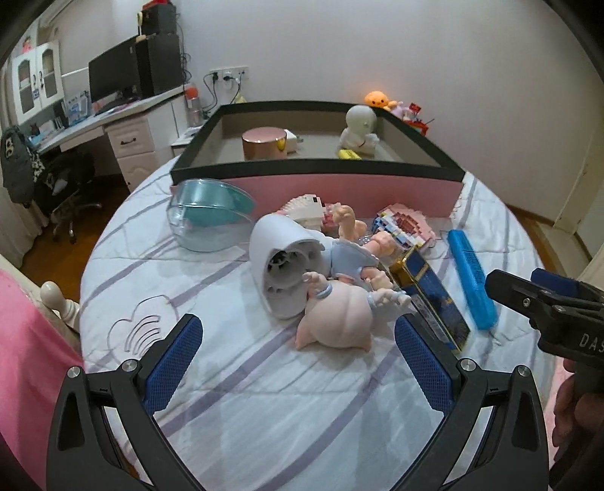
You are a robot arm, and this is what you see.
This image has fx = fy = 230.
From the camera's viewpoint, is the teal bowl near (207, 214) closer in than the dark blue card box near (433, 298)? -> nope
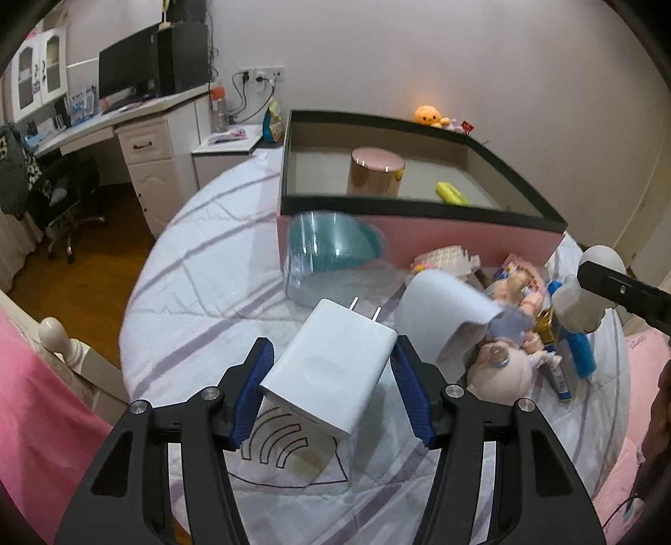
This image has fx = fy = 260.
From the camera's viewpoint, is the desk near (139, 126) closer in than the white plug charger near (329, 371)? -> nope
